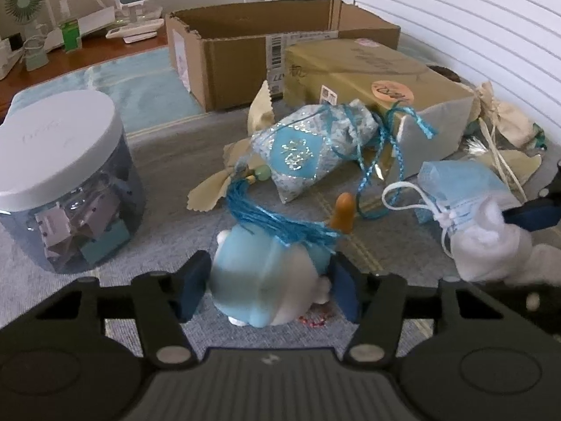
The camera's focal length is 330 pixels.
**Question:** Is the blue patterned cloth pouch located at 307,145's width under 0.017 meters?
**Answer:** no

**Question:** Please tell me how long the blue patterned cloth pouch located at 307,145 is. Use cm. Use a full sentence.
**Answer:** In the real world, the longest dimension of the blue patterned cloth pouch located at 307,145 is about 6.8 centimeters.

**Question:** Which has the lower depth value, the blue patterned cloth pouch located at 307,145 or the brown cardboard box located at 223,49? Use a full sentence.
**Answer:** In the comparison between the blue patterned cloth pouch located at 307,145 and the brown cardboard box located at 223,49, the closer to the camera is the blue patterned cloth pouch.

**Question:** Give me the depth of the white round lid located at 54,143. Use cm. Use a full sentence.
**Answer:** From the viewpoint of this photo, the white round lid located at 54,143 is 14.0 centimeters away.

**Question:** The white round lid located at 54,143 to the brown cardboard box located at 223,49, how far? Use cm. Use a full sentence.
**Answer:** The direct distance between the white round lid located at 54,143 and the brown cardboard box located at 223,49 works out to 15.2 centimeters.

